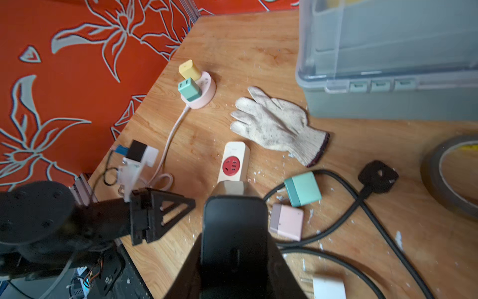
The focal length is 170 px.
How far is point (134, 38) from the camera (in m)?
0.59
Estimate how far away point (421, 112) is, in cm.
22.6
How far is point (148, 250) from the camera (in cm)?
35.9
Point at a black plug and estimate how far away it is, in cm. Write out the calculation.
Location: (377, 177)
Edge pixels: (370, 187), (386, 165)
Size in the image = √((386 - 370)² + (187 - 165)²) = 27 px
Actual size ≈ 3.7 cm
Distance = focal length · actual size / size in the image = 170 · 3.7 / 27 = 23.3 cm
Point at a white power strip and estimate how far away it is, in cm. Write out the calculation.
Location: (233, 171)
Edge pixels: (221, 160), (248, 165)
Size in the image = √((248 - 221)² + (165 - 160)²) = 27 px
Actual size ≈ 5.2 cm
Distance = focal length · actual size / size in the image = 170 · 5.2 / 27 = 32.7 cm
